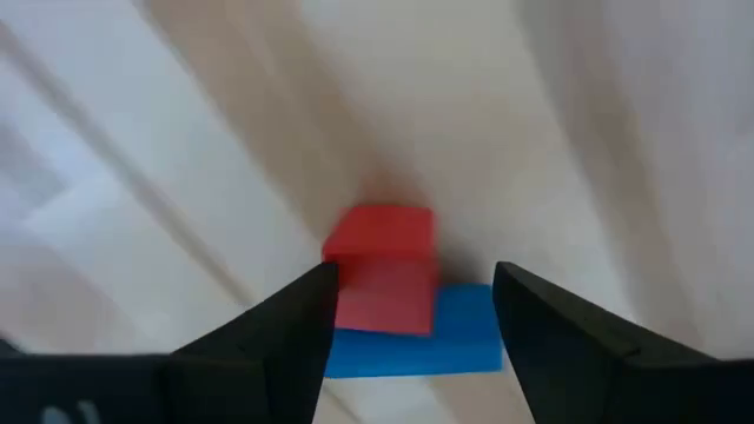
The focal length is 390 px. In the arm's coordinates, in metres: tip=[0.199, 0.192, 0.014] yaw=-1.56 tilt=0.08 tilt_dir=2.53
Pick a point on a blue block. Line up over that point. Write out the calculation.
Blue block: pixel (454, 336)
Going straight down, the gripper lands at: (419, 278)
Gap right in the image ≈ 0.011 m
Gap up in the image ≈ -0.019 m
Image right, in the arm's axes = (cos(yaw), sin(yaw)) = (cos(-1.56), sin(-1.56)) = (0.011, -1.000)
Image up, in the arm's axes = (-sin(yaw), cos(yaw)) = (1.000, 0.011)
Move = gap right × image right + gap up × image up = 0.011 × (0.011, -1.000) + (-0.019) × (1.000, 0.011) = (-0.019, -0.011) m
Target = tip + move = (0.199, 0.192) + (-0.019, -0.011) = (0.180, 0.181) m
Length of the move = √((-0.019)² + (-0.011)²) = 0.022 m
Lined up before the move (within 0.02 m)? 0.022 ≥ 0.02, so no
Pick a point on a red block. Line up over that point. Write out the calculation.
Red block: pixel (379, 265)
Going straight down, the gripper lands at: (419, 278)
Gap right in the image ≈ -0.011 m
Gap up in the image ≈ 0.007 m
Image right, in the arm's axes = (cos(yaw), sin(yaw)) = (cos(-1.56), sin(-1.56)) = (0.011, -1.000)
Image up, in the arm's axes = (-sin(yaw), cos(yaw)) = (1.000, 0.011)
Move = gap right × image right + gap up × image up = -0.011 × (0.011, -1.000) + 0.007 × (1.000, 0.011) = (0.007, 0.011) m
Target = tip + move = (0.199, 0.192) + (0.007, 0.011) = (0.206, 0.203) m
Length of the move = √(0.007² + 0.011²) = 0.013 m
Lined up before the move (within 0.02 m)? 0.013 < 0.02, so yes
